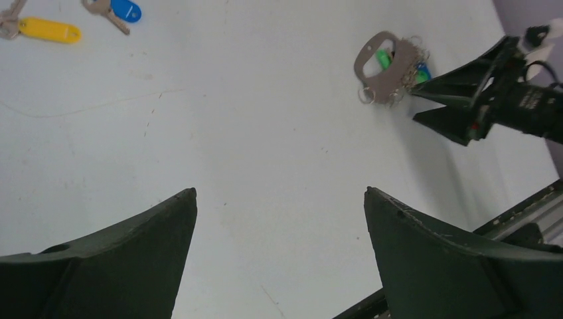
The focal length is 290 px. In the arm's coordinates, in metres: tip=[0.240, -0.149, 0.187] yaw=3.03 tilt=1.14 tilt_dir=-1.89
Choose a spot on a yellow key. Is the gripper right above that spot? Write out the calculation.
Yellow key: pixel (55, 31)
Where the gripper would land: (216, 211)
Gap right in the picture ~ -0.167 m
Gap up in the picture ~ 0.172 m
Picture right, in the arm's axes = (cos(yaw), sin(yaw)) = (cos(3.03), sin(3.03)) = (-0.994, 0.111)
Picture up, in the arm's axes = (-sin(yaw), cos(yaw)) = (-0.111, -0.994)
Move = gap right * picture right + gap up * picture up = -0.167 * (-0.994, 0.111) + 0.172 * (-0.111, -0.994) = (0.147, -0.190) m
Target = tip + move = (0.240, -0.149) + (0.147, -0.190) = (0.387, -0.339) m
Length of the move = sqrt(0.147**2 + (-0.190)**2) = 0.240 m
Lined up (within 0.02 m)? 0.240 >= 0.02, so no
